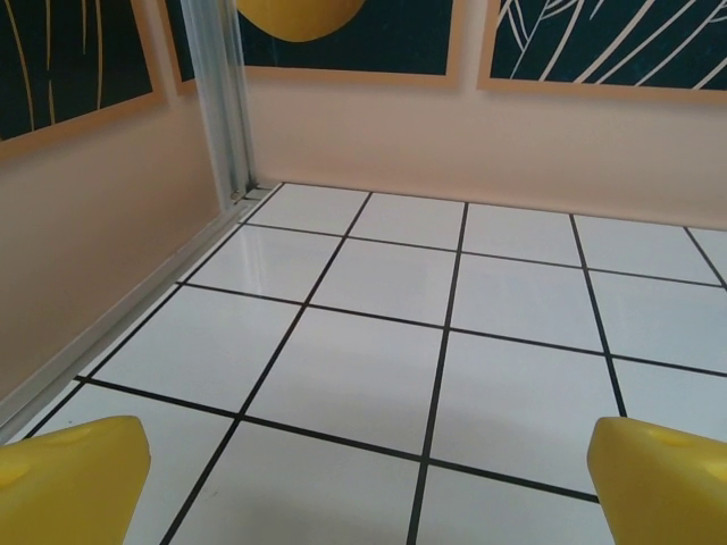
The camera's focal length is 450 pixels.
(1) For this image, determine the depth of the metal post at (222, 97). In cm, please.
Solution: Approx. 47.9 cm.
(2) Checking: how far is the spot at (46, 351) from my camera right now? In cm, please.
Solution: Approx. 31.8 cm.
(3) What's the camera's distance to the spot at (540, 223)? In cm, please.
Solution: Approx. 41.9 cm.
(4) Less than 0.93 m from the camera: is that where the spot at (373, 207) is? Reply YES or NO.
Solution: YES.
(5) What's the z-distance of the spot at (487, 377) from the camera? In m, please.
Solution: Approx. 0.263 m.
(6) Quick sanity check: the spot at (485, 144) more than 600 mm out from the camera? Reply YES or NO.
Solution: NO.
